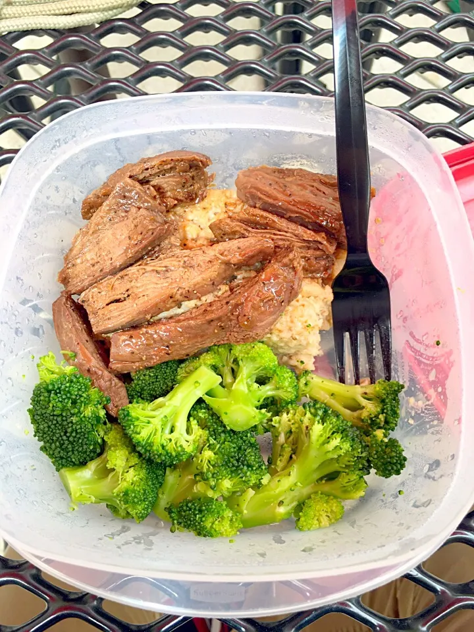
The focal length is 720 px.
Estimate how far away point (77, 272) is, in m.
0.277
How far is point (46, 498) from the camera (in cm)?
25.5
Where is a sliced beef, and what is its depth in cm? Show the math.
Position in the image: (168, 282)
Endpoints: (87, 313), (270, 242)
Size in the image = √((270 − 87)² + (313 − 242)²) = 196 px
Physical size ≈ 7.5 cm
Depth = focal length × physical size / size in the image = 720 × 7.5 / 196 = 27.6 cm
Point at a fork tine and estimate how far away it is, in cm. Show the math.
Position in the image: (355, 353)
Endpoints: (353, 327), (357, 383)
Size in the image = √((357 − 353)² + (383 − 327)²) = 56 px
Physical size ≈ 2.2 cm
Depth = focal length × physical size / size in the image = 720 × 2.2 / 56 = 28.3 cm
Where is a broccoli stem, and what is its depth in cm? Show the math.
Position in the image: (183, 399)
Endpoints: (162, 433), (212, 370)
Size in the image = √((212 − 162)² + (433 − 370)²) = 80 px
Physical size ≈ 2.9 cm
Depth = focal length × physical size / size in the image = 720 × 2.9 / 80 = 26.1 cm
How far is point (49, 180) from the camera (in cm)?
28.4
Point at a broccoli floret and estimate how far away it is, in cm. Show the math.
Position in the image: (306, 464)
Endpoints: (243, 521), (349, 424)
Size in the image = √((349 − 243)² + (521 − 424)²) = 144 px
Physical size ≈ 5.2 cm
Depth = focal length × physical size / size in the image = 720 × 5.2 / 144 = 26.0 cm
